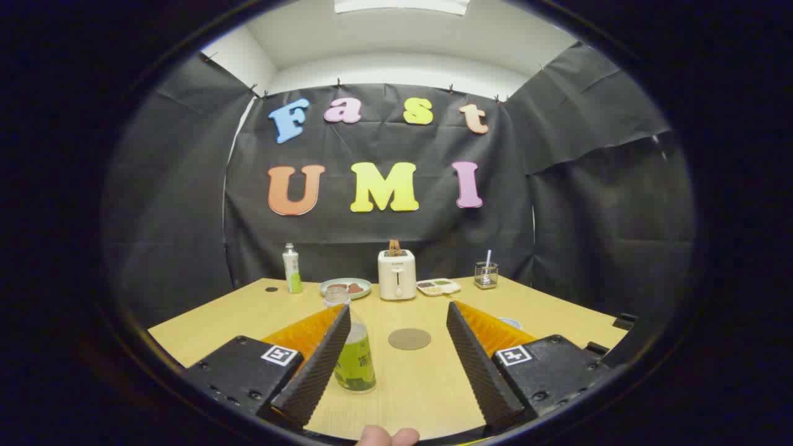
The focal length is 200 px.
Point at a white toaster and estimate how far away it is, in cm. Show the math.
Position in the image: (396, 274)
Edges: (379, 276), (415, 274)
Apparent span = sqrt((415 - 379)**2 + (276 - 274)**2) = 36 px
True span ~ 12.1 cm
Depth = focal length * true span / apparent span = 200 * 12.1 / 36 = 67.2 cm
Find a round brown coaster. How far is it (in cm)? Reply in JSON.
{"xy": [409, 339], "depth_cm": 38.0}
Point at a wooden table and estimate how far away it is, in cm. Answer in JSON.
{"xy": [557, 313], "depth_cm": 38.5}
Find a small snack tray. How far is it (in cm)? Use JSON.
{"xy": [438, 286], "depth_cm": 72.8}
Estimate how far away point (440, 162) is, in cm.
104.0
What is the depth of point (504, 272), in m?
1.04
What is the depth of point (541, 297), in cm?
53.4
